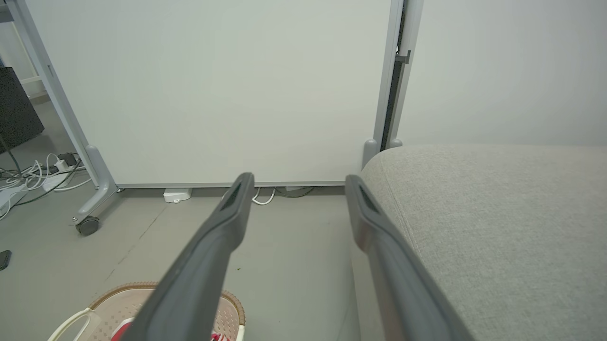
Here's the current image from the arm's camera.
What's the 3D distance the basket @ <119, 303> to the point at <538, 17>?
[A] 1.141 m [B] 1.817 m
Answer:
A
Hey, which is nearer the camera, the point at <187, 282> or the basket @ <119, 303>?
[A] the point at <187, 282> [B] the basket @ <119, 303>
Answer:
A
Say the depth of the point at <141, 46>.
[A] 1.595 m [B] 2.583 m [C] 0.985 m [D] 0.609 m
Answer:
D
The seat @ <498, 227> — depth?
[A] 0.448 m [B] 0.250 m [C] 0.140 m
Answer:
B
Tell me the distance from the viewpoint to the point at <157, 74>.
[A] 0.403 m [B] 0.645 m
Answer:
B
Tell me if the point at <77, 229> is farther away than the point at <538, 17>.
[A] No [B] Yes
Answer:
B
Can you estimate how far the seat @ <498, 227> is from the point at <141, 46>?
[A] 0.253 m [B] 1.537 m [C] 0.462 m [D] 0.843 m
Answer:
D
